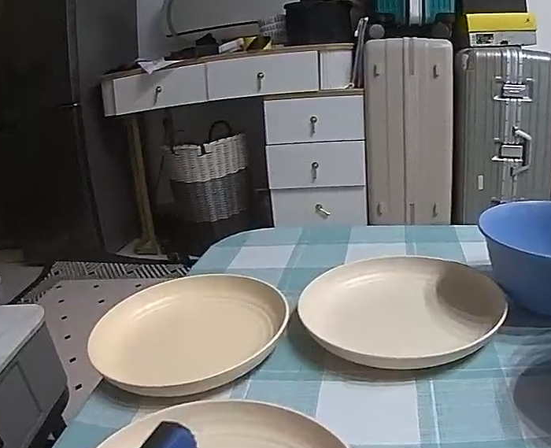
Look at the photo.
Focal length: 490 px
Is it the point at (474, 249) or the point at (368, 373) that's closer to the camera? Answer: I'd say the point at (368, 373).
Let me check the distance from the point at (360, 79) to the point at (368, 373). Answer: Looks like 135.4 centimetres.
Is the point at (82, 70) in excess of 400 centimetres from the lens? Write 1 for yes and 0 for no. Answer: 0
